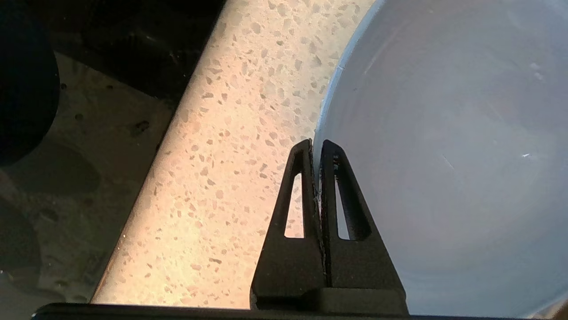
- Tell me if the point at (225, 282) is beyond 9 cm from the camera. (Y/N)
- Y
